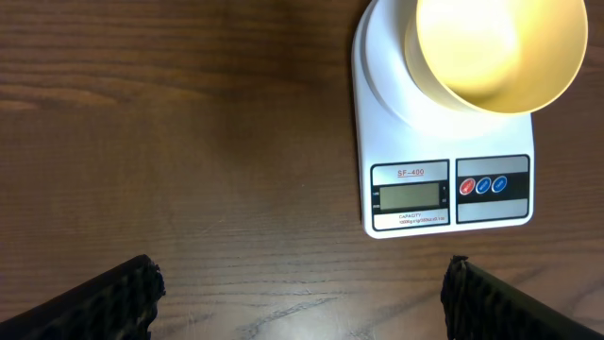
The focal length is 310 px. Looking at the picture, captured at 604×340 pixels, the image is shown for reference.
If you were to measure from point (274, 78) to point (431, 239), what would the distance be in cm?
19.8

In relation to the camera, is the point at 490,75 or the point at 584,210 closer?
the point at 490,75

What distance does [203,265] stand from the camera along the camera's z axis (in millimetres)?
253

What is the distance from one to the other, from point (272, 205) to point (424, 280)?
0.15 m

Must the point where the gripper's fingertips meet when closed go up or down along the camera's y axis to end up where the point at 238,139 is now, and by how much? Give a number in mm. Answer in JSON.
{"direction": "up", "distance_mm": 60}

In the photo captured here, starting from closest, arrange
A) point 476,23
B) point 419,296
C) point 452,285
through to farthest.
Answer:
1. point 452,285
2. point 476,23
3. point 419,296

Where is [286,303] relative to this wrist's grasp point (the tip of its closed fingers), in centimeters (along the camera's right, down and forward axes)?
(-1.5, 7.9, 16.3)

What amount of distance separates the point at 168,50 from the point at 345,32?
154 mm

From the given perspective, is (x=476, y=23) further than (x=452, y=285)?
Yes

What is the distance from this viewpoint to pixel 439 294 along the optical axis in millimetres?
271

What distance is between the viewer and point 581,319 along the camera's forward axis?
28.3 centimetres

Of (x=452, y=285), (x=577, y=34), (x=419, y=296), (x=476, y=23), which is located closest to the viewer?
(x=452, y=285)

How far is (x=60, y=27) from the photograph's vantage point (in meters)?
0.25

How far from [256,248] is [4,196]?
20.2cm

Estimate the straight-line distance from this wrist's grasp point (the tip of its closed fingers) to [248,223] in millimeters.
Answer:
169

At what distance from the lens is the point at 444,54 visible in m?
0.24

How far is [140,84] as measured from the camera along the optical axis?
0.25 m

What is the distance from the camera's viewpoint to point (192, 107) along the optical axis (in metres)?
0.26

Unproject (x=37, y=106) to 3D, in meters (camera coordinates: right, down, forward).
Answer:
(-0.216, -0.051, 0.245)

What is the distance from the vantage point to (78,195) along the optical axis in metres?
0.24

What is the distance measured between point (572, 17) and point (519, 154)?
105 millimetres

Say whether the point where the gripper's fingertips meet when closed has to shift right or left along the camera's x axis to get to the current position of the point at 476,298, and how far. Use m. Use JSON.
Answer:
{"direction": "right", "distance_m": 0.047}

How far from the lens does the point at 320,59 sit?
0.27m

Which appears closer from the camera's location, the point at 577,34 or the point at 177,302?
the point at 577,34

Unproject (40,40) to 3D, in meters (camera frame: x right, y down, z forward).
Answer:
(-0.216, -0.106, 0.248)

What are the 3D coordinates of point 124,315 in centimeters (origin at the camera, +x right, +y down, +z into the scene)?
(-4.8, 3.9, 8.1)

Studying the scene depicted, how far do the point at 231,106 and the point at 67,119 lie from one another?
132 mm
